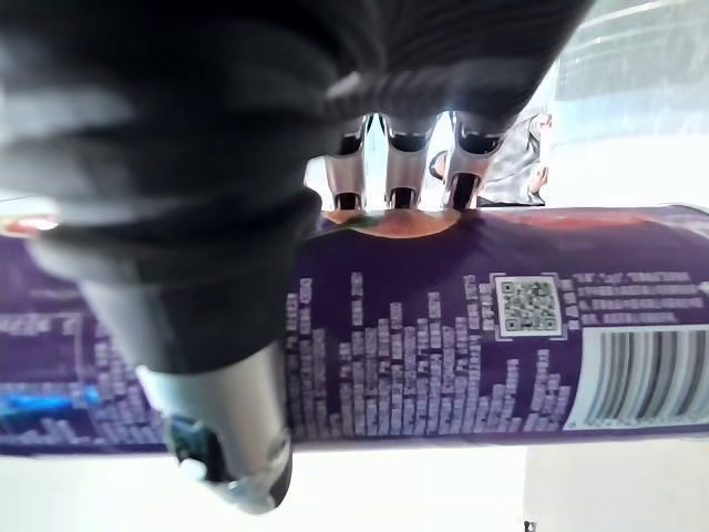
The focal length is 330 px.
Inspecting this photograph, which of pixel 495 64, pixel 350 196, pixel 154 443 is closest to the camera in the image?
pixel 495 64

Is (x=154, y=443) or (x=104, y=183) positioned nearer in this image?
(x=104, y=183)

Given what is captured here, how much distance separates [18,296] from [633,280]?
0.159 m

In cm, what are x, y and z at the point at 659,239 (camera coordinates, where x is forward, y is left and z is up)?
(9.5, -9.0, 1.1)

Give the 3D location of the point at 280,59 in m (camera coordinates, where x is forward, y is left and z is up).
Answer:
(0.043, 0.008, 0.028)

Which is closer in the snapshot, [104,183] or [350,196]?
[104,183]

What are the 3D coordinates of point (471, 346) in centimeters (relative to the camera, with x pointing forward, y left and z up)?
(8.3, -3.1, -1.7)

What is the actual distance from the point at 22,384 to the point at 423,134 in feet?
0.433

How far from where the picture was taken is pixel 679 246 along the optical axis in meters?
0.094

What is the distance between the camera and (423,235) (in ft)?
0.324

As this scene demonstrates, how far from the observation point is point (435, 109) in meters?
0.079

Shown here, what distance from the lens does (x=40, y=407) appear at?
3.20 inches

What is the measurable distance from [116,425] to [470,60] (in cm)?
11.5

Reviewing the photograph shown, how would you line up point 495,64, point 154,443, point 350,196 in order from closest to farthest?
point 495,64, point 154,443, point 350,196

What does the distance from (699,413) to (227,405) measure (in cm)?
11.8

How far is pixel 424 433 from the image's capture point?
0.088 m

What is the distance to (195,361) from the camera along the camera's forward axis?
0.061 m

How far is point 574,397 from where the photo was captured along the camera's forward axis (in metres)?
0.084

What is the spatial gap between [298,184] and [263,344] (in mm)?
31

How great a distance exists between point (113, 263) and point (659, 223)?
0.138 metres

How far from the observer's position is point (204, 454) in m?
0.069

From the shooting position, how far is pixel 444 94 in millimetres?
75

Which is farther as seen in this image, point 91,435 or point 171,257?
point 91,435
